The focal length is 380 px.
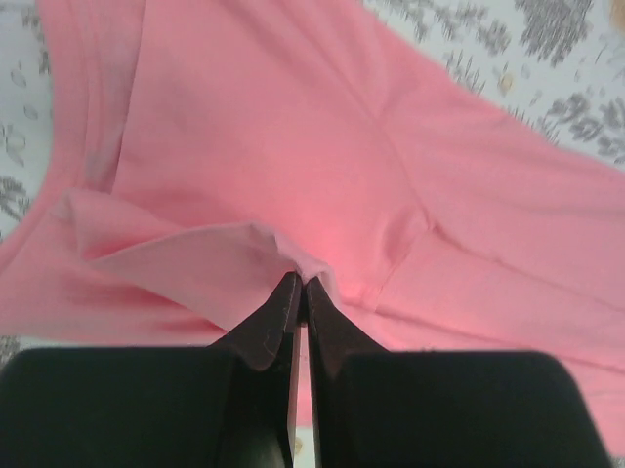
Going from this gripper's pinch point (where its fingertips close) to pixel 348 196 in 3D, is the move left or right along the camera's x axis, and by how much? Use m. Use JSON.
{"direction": "right", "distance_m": 0.027}

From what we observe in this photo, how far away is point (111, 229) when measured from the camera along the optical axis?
0.191 meters

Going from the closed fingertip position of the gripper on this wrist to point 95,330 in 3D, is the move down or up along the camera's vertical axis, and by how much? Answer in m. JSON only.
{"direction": "down", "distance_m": 0.033}

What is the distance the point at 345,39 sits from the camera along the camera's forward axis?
206 mm

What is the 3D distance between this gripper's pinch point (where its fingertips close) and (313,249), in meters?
0.083

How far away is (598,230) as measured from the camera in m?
0.285

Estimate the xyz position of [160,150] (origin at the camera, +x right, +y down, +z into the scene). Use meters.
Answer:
(-0.074, -0.045, 0.195)

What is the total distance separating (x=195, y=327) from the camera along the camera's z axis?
22.1cm

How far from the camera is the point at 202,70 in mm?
194

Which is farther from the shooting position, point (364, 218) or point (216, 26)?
point (364, 218)

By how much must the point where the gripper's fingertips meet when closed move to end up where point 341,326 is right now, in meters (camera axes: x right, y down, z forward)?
(0.010, 0.004, -0.056)

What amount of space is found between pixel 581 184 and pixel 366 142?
0.168 meters

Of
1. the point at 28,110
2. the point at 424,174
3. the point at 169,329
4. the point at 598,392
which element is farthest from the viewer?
the point at 598,392

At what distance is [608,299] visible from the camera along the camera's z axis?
307 millimetres

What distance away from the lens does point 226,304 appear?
0.209m

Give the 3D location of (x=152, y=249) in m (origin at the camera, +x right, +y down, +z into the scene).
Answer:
(-0.078, 0.006, 0.195)

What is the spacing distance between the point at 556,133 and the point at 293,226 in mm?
188

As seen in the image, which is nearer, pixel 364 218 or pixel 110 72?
pixel 110 72

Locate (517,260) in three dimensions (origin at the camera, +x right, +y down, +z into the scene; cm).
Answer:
(15.2, 1.7, 27.3)

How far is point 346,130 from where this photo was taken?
219mm

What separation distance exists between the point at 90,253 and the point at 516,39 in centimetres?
27.1

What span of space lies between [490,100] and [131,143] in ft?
0.692

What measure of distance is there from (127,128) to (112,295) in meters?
0.089

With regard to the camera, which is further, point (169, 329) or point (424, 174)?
point (424, 174)

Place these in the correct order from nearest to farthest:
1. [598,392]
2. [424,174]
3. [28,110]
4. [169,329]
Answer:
1. [28,110]
2. [169,329]
3. [424,174]
4. [598,392]

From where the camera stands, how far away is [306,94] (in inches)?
8.24

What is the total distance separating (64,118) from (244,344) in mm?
170
